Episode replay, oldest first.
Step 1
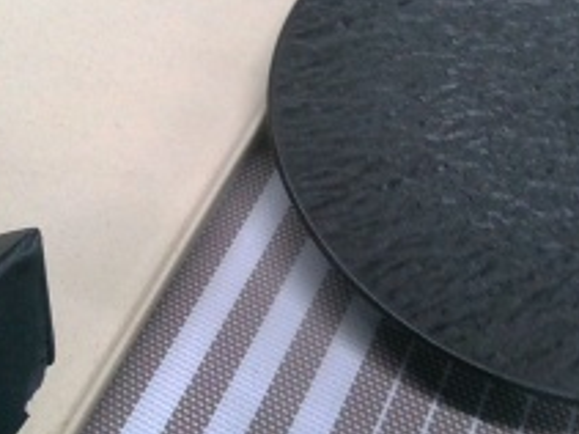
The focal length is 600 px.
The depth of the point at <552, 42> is 23.0cm.
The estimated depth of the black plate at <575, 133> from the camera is 21.3cm.
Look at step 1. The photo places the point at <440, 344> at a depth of 17.1cm.
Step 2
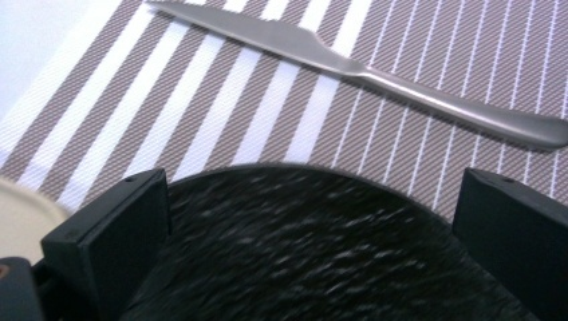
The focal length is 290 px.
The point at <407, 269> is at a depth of 11.1cm.
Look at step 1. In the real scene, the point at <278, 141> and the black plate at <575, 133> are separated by 10.6cm, point to point.
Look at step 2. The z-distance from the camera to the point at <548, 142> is 14.2cm.
